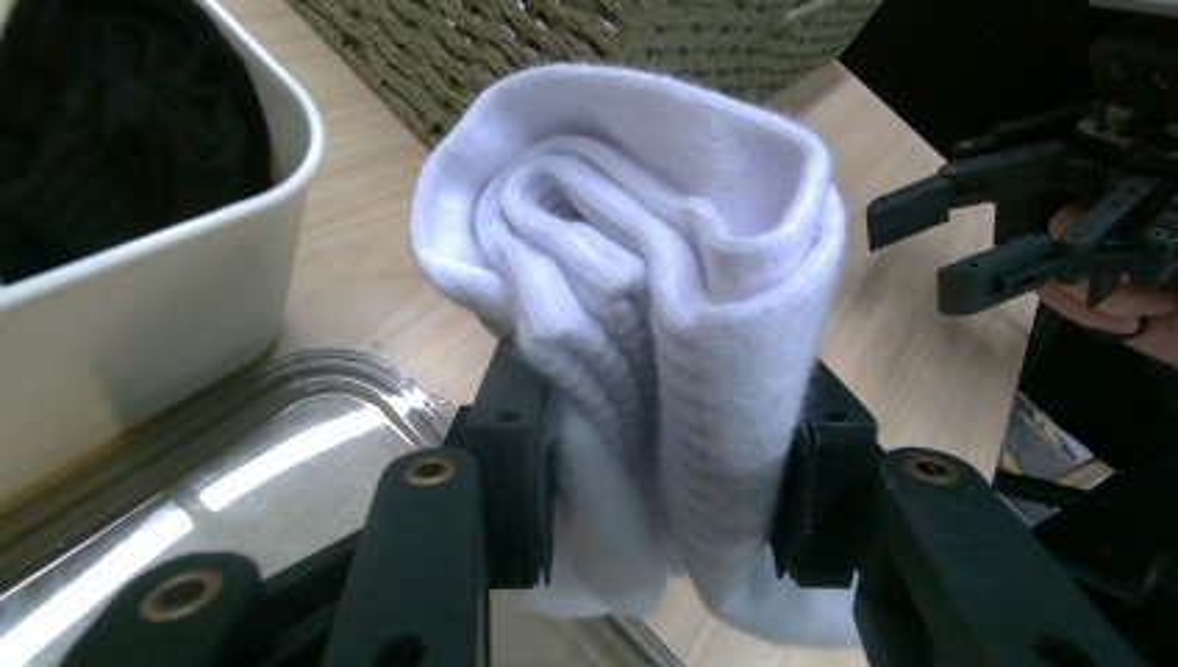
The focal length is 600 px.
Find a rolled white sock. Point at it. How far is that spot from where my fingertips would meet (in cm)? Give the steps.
Where the fingertips would meet: at (641, 373), depth ≈ 11.4 cm
Rolled white sock: at (654, 237), depth ≈ 7.5 cm
Ahead = object depth − fingertip depth = 7.5 − 11.4 = -3.9 cm
Right of the fingertips ≈ -0.2 cm
Down from the fingertips ≈ -1.9 cm
Straight-line distance = √(ahead² + right² + down²) = √((-3.9)² + (-0.2)² + (-1.9)²) = 4.3 cm
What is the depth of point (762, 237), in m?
0.07
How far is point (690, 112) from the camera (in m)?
0.07
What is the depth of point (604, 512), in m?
0.09
